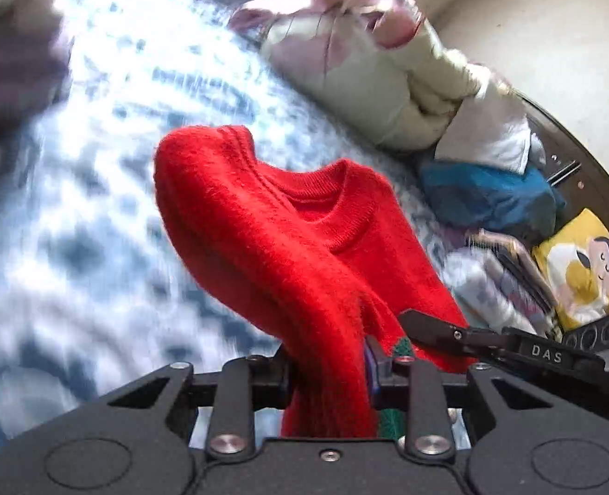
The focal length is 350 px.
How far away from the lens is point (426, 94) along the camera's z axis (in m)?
0.841

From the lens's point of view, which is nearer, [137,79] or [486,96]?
[137,79]

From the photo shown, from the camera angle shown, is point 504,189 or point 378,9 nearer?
point 378,9

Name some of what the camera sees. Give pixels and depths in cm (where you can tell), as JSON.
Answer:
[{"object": "yellow printed cushion", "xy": [593, 270], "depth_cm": 71.8}, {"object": "blue-and-white patterned bedspread", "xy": [98, 224], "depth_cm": 24.6}, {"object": "red sweater", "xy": [283, 243]}]

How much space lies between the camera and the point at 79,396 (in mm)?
162

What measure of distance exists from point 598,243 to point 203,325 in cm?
106.4

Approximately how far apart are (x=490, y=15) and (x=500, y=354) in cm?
200.6

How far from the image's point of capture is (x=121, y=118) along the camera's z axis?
341mm

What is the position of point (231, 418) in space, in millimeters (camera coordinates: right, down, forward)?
(-17, 37, 68)

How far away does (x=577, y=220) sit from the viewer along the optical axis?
0.838m

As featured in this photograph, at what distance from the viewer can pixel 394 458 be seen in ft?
0.179

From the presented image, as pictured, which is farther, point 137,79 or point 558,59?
point 558,59

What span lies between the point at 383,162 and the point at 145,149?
681 mm

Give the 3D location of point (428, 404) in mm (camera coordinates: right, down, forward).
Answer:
(28, 36, 71)

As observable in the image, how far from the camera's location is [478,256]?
56.6cm

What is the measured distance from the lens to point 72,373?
16.7 centimetres

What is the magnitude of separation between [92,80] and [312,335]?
17.59 inches

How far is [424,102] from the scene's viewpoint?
0.860 meters
